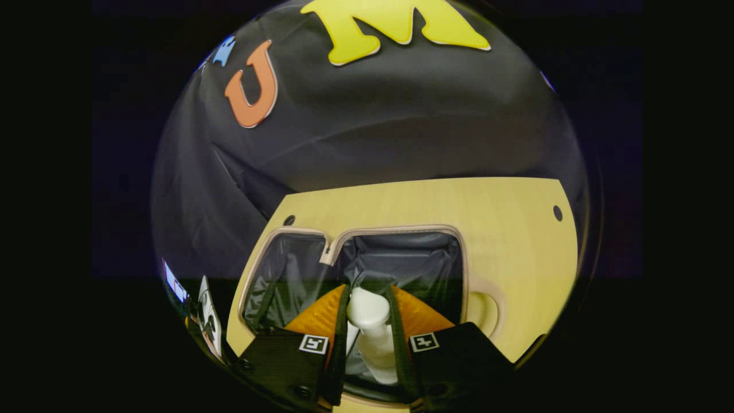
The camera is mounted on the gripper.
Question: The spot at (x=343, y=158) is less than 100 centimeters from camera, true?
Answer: yes

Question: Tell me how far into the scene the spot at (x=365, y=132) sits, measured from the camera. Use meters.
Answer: 0.409 meters

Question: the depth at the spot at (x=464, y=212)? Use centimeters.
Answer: 34.3 centimeters

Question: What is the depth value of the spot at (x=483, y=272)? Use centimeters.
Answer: 25.9 centimeters

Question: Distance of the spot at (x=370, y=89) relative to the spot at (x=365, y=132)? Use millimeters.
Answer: 127 millimeters

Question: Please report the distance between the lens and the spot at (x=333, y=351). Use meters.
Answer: 0.063 meters

